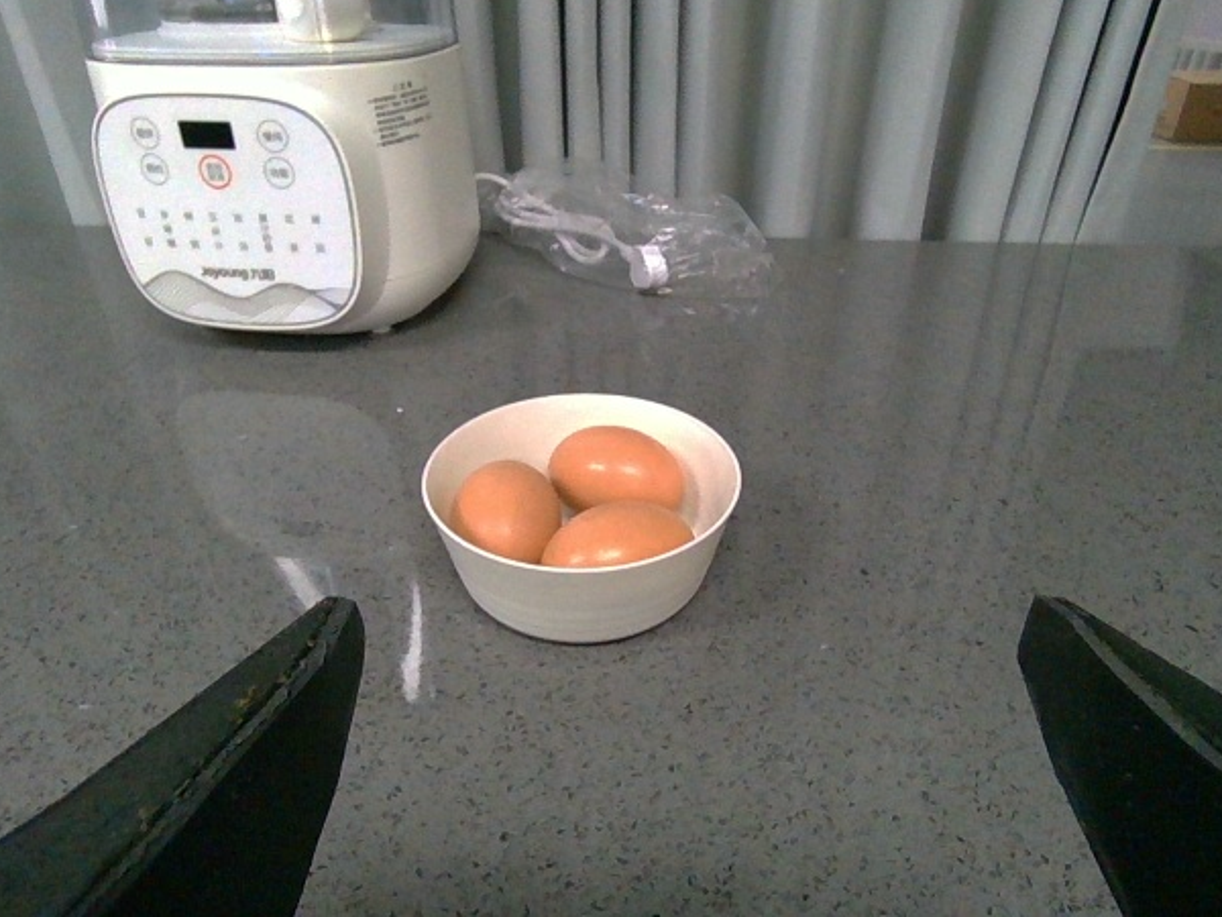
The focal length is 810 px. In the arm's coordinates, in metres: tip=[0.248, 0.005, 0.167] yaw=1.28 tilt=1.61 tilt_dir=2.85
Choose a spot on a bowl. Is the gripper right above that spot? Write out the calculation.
Bowl: at (583, 573)
Where the gripper would land: below the picture
Error right in the picture ≈ -0.017 m
Error up in the picture ≈ 0.127 m
Picture right, in the arm's axes = (cos(yaw), sin(yaw)) = (cos(1.28), sin(1.28)) = (0.287, 0.958)
Picture up, in the arm's axes = (-sin(yaw), cos(yaw)) = (-0.958, 0.287)
Move = error right * picture right + error up * picture up = -0.017 * (0.287, 0.958) + 0.127 * (-0.958, 0.287) = (-0.127, 0.020) m
Goal = tip + move = (0.248, 0.005) + (-0.127, 0.020) = (0.121, 0.025) m
Distance to move = sqrt((-0.127)^2 + 0.020^2) = 0.129 m
Lined up (within 0.02 m)? 0.129 >= 0.02, so no
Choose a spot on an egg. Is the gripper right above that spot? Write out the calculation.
Egg: at (620, 465)
Where the gripper would land: below the picture
Error right in the picture ≈ -0.005 m
Error up in the picture ≈ 0.201 m
Picture right, in the arm's axes = (cos(yaw), sin(yaw)) = (cos(1.28), sin(1.28)) = (0.287, 0.958)
Picture up, in the arm's axes = (-sin(yaw), cos(yaw)) = (-0.958, 0.287)
Move = error right * picture right + error up * picture up = -0.005 * (0.287, 0.958) + 0.201 * (-0.958, 0.287) = (-0.194, 0.053) m
Goal = tip + move = (0.248, 0.005) + (-0.194, 0.053) = (0.054, 0.058) m
Distance to move = sqrt((-0.194)^2 + 0.053^2) = 0.201 m
Lined up (within 0.02 m)? 0.201 >= 0.02, so no
